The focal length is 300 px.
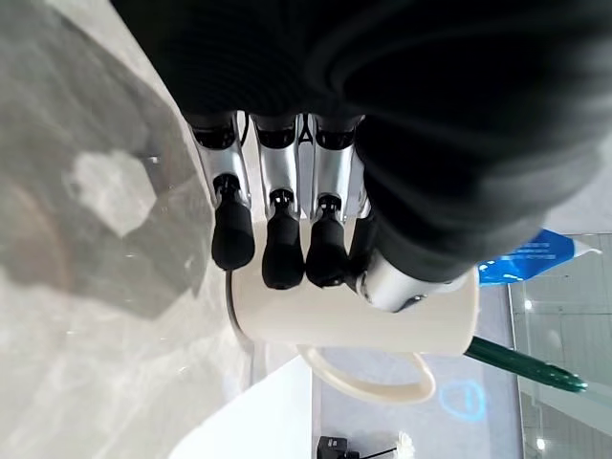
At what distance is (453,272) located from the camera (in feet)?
0.27

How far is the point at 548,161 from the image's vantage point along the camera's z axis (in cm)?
4.6

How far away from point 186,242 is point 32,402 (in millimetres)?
85

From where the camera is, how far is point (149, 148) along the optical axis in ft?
0.43

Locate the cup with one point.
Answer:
(354, 318)

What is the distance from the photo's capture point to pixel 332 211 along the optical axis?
14.8 centimetres

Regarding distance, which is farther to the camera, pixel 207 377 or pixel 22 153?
pixel 207 377

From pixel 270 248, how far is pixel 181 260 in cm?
4.6

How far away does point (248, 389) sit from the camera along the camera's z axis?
228mm

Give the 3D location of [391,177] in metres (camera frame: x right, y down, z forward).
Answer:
(0.018, -0.016, 0.066)

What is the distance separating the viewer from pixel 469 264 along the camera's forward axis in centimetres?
7.5

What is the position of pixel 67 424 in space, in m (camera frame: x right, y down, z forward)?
(-0.076, 0.055, 0.093)

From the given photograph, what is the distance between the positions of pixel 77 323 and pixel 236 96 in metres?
0.09

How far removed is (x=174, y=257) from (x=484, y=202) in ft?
0.44

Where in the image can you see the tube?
(536, 257)

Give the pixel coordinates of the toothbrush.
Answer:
[528,369]

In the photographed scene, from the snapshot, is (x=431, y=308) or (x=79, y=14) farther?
(x=431, y=308)

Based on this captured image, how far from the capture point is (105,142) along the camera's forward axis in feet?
0.36

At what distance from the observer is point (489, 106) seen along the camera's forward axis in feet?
0.14

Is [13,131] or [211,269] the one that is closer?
[13,131]
